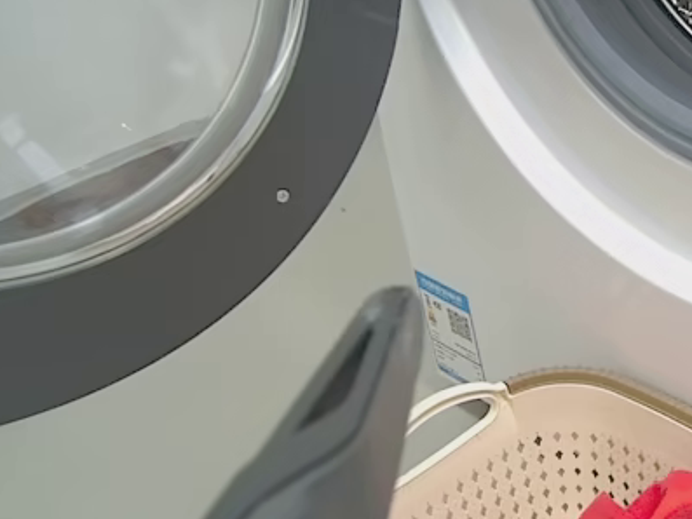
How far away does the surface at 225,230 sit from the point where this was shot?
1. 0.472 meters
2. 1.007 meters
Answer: 1
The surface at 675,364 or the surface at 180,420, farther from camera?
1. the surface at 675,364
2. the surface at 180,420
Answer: 2
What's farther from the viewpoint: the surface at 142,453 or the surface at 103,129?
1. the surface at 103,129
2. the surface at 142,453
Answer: 2
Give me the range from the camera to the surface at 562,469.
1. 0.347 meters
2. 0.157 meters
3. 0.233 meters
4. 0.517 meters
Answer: 4
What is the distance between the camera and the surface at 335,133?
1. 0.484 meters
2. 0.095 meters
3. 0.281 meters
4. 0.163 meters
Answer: 1
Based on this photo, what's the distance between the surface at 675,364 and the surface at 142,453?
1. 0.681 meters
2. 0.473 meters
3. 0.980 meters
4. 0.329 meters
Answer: 2
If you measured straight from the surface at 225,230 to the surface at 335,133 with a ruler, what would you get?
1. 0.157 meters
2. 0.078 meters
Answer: 2
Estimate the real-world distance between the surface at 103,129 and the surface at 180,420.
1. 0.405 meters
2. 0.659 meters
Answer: 1
